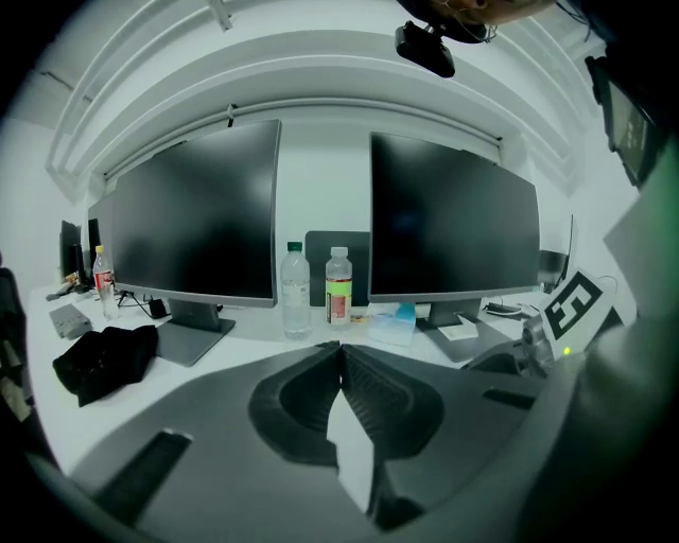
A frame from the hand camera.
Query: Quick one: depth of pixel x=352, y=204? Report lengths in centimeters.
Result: About 71.1cm from the camera.
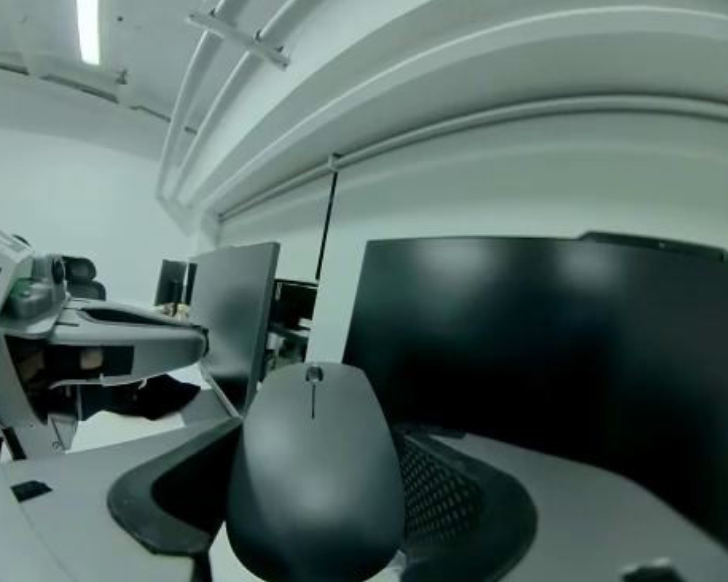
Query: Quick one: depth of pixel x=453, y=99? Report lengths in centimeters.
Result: About 64.6cm from the camera.
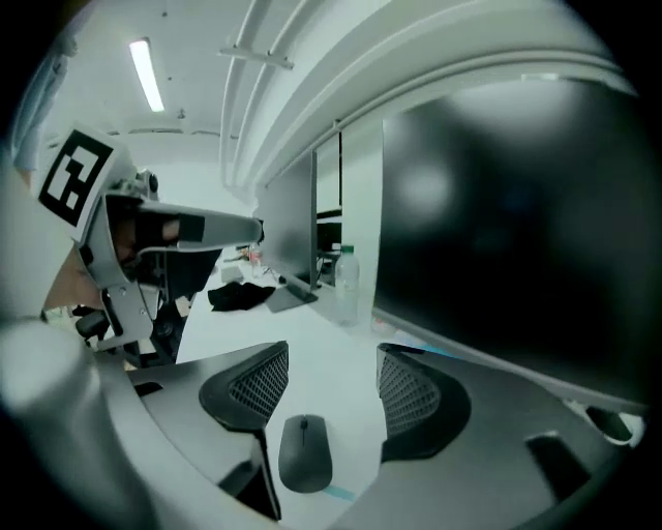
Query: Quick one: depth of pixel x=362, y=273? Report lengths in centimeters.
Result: About 89.7cm from the camera.
